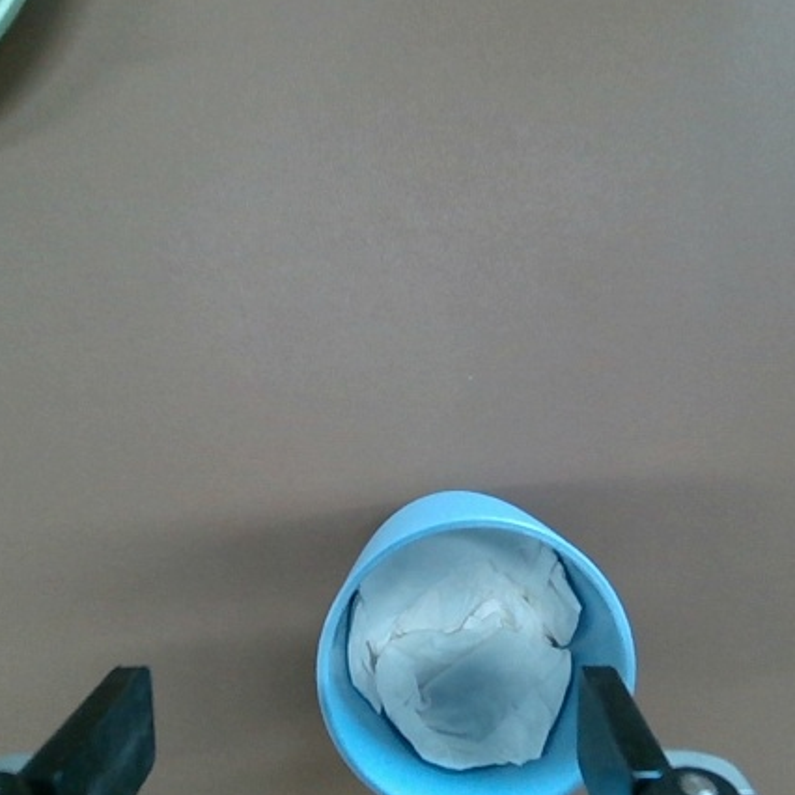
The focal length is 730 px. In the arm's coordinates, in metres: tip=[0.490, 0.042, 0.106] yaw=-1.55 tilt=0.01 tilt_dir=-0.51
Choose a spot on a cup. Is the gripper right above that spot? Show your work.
Cup: pixel (495, 794)
Going straight down, the gripper lands at: (376, 609)
Error right in the image ≈ 0.032 m
Error up in the image ≈ -0.042 m
Image right, in the arm's axes = (cos(yaw), sin(yaw)) = (cos(-1.55), sin(-1.55)) = (0.021, -1.000)
Image up, in the arm's axes = (-sin(yaw), cos(yaw)) = (1.000, 0.021)
Move = error right × image right + error up × image up = 0.032 × (0.021, -1.000) + (-0.042) × (1.000, 0.021) = (-0.041, -0.033) m
New position = tip + move = (0.490, 0.042) + (-0.041, -0.033) = (0.449, 0.009) m
Length of the move = √((-0.041)² + (-0.033)²) = 0.053 m
Lined up (within 0.02 m)? 0.053 ≥ 0.02, so no
